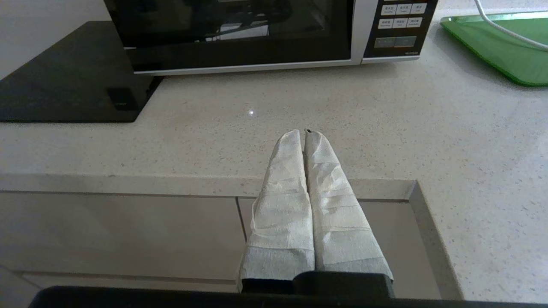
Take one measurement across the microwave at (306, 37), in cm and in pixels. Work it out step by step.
Actual size: about 48.0 cm
Endpoints: (120, 37), (424, 37)
Apparent size = 424 - 120 = 304 px
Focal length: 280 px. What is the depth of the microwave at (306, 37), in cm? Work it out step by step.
Distance from the camera = focal length * actual size / apparent size = 280 * 48.0 / 304 = 44.2 cm
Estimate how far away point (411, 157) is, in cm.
33.5
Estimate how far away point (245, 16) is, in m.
0.405
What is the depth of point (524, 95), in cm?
40.4
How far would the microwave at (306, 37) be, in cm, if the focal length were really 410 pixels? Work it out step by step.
Distance from the camera = focal length * actual size / apparent size = 410 * 48.0 / 304 = 64.7 cm
